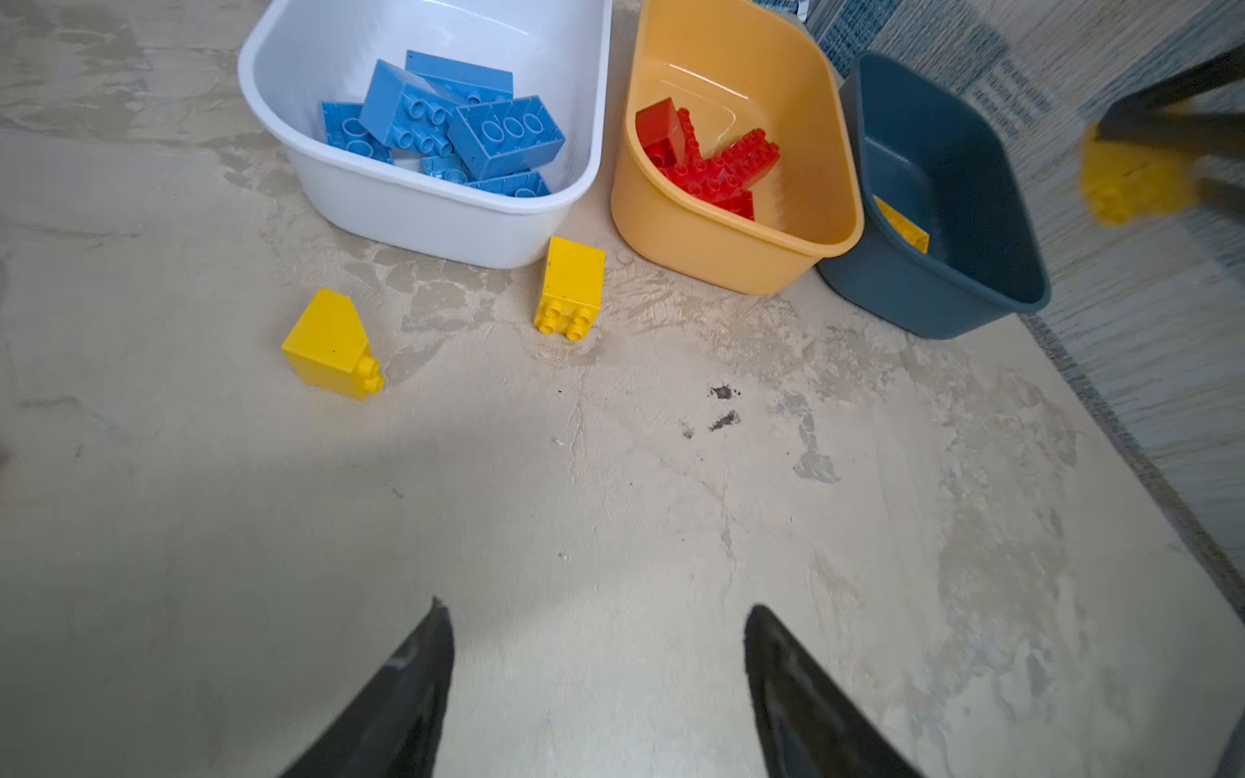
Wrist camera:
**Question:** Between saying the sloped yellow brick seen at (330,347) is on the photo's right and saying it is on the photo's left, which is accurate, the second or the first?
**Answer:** the second

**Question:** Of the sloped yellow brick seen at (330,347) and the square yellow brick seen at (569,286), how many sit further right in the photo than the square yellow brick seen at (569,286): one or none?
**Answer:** none

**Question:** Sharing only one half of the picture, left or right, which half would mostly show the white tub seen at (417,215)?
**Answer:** left

